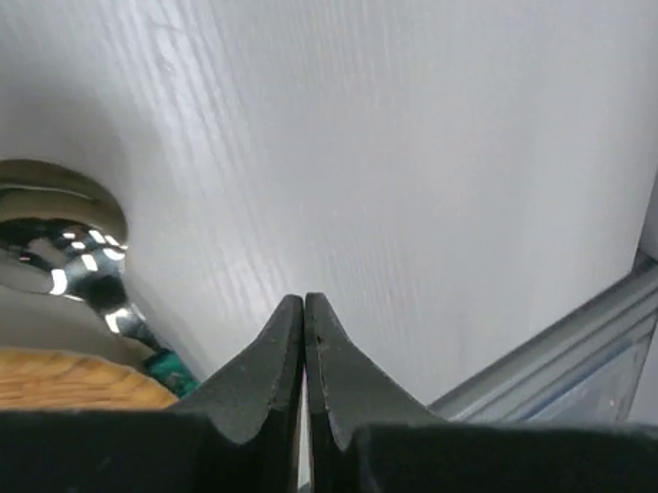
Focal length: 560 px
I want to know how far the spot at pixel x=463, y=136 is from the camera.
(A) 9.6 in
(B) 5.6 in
A
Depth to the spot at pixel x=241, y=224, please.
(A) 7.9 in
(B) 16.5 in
A
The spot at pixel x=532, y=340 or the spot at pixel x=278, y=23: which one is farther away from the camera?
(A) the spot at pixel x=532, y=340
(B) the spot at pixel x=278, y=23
A
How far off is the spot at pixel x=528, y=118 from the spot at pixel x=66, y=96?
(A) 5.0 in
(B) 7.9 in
B
